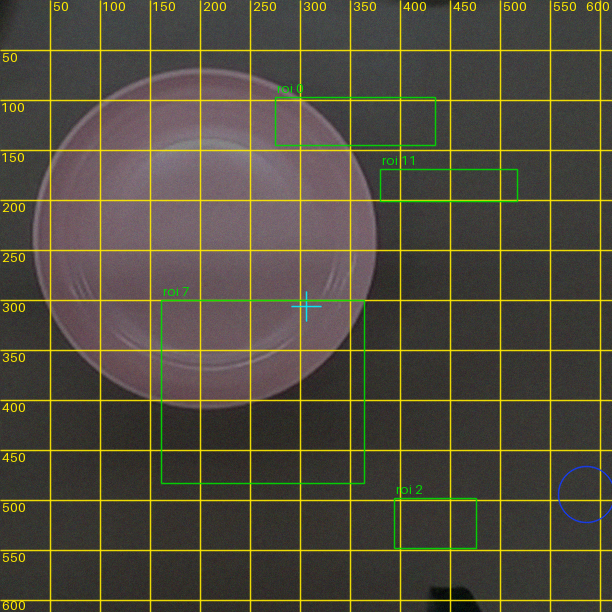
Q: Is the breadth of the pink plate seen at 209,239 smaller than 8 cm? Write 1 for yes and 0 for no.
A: 0
